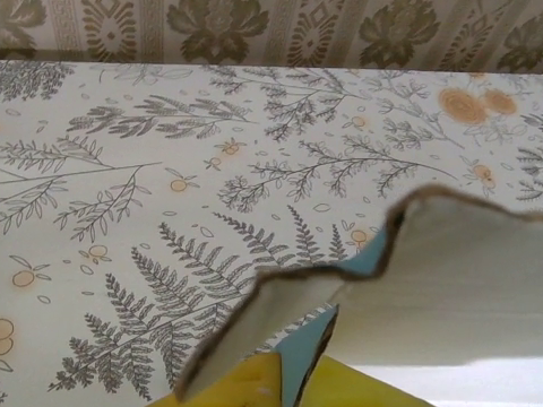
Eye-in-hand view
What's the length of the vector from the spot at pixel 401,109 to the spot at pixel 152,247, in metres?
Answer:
approx 0.209 m
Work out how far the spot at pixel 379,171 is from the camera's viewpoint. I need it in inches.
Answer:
About 11.3 in from the camera.
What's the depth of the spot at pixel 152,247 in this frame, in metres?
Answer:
Somewhere near 0.224 m.
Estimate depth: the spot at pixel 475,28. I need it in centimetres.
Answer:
Looks like 35.9 cm.
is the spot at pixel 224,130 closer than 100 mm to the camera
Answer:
nope
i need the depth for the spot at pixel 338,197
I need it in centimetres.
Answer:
Roughly 26.7 cm.
